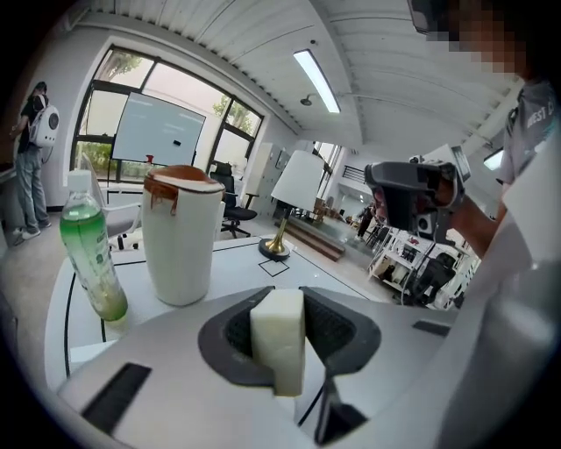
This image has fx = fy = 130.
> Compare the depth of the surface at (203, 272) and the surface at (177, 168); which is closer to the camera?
surface at (177, 168)
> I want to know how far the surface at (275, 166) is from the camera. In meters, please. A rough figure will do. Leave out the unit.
3.1
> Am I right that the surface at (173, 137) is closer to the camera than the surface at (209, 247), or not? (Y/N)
N
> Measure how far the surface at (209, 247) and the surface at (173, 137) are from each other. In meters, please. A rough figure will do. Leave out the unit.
2.3
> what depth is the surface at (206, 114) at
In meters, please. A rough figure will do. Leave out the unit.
2.0
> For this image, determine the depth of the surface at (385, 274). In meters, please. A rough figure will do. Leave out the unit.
2.2
